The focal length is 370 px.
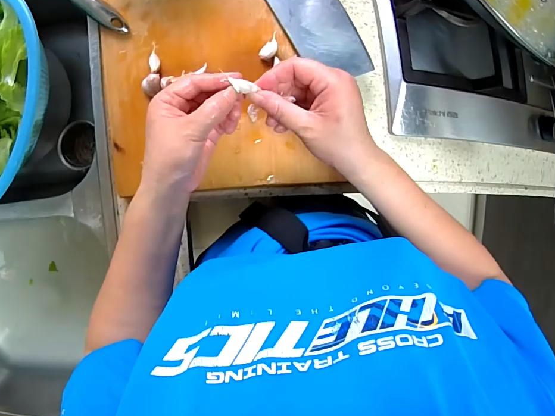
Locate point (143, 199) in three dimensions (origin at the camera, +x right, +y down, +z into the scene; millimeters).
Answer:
(-113, -8, 298)

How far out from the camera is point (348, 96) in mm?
283

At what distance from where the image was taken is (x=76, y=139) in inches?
20.12

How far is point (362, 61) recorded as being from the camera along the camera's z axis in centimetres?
39.0

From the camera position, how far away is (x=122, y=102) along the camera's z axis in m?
0.368

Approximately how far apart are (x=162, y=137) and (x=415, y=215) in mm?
228

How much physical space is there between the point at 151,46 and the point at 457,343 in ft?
1.291

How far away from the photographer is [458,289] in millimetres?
269

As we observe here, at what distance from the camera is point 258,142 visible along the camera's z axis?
0.398 m

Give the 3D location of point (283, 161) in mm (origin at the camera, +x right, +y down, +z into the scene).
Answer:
(7, -52, 406)

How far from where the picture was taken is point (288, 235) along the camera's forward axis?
0.355 metres

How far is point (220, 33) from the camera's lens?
0.369 meters

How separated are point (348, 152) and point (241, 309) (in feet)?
0.502

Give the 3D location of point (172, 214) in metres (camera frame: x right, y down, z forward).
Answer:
(-0.093, 0.006, 0.317)

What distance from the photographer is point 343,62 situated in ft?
1.280
